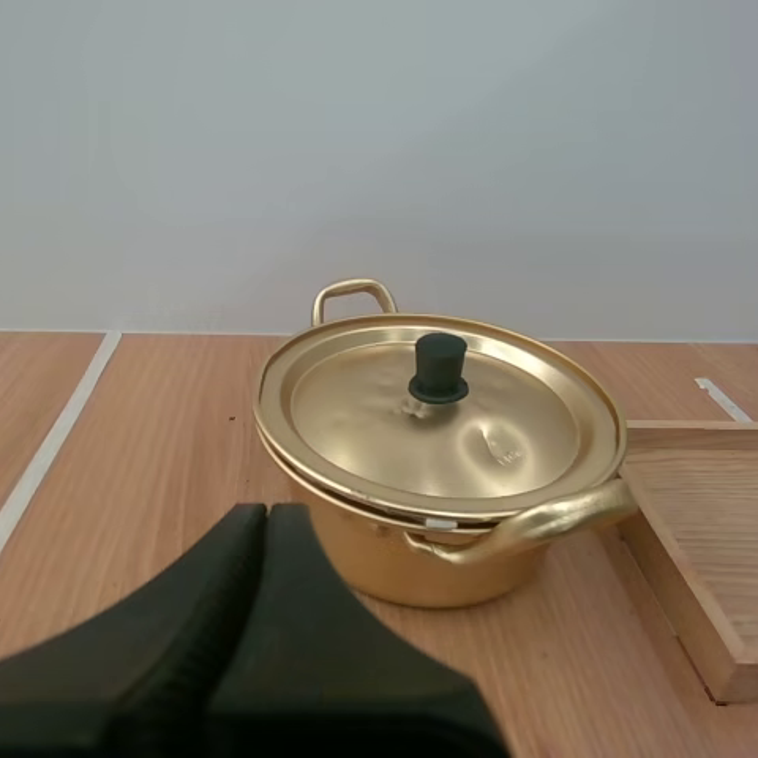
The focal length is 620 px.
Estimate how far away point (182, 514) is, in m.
0.32
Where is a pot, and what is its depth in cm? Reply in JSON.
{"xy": [444, 539], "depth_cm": 22.6}
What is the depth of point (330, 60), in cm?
39.4
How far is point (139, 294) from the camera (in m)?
0.48
